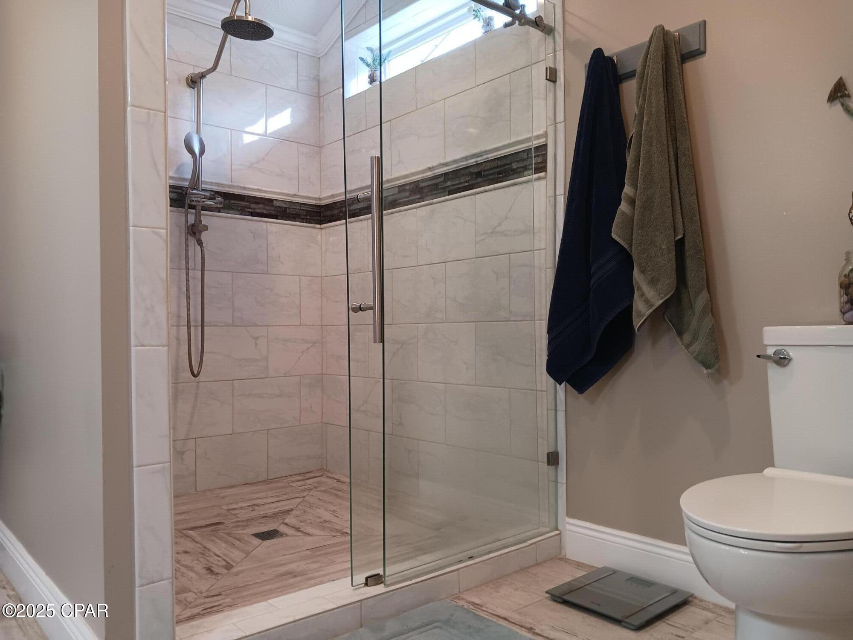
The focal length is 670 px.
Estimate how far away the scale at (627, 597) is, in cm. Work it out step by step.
Opposite edges: (547, 591), (690, 596)
Real size ~ 41.9 cm
Apparent size = sqrt((690 - 547)**2 + (596 - 591)**2) = 143 px
Distance = focal length * real size / apparent size = 670 * 41.9 / 143 = 196.3 cm
